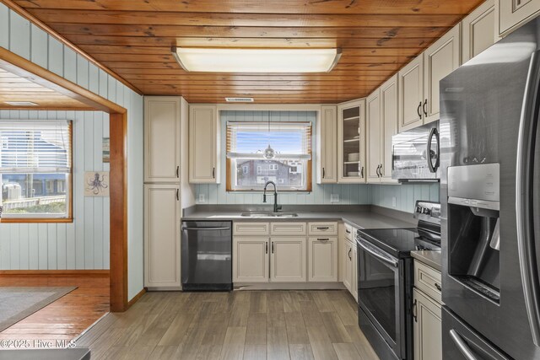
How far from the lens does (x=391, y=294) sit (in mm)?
1961

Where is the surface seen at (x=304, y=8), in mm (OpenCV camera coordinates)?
(194, -979, 1767)

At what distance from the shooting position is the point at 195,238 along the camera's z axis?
351cm

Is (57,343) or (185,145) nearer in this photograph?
(57,343)

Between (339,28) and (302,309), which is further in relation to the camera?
(302,309)

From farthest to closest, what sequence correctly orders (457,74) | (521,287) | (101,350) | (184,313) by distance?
(184,313) > (101,350) > (457,74) > (521,287)

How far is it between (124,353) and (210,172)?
2068 millimetres

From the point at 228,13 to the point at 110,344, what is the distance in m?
2.58

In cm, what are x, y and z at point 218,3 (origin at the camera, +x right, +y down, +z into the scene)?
(-29, -98, 173)

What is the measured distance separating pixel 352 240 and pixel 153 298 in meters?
2.23

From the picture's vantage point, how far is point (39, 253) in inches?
165

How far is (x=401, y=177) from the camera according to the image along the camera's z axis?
2.38 metres

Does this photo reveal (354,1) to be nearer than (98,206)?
Yes

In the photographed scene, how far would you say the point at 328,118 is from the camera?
3.86 meters

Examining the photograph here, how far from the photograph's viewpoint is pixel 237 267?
354cm

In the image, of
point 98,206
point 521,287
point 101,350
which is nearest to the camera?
point 521,287

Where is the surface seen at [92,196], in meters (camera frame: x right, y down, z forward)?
(-2.40, 0.22, 4.19)

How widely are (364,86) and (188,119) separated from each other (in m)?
2.08

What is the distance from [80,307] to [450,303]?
341cm

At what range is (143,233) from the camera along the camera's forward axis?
350 cm

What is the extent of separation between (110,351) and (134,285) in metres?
0.97

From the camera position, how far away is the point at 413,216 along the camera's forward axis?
2705 mm

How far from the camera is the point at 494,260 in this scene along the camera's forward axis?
1.05 meters
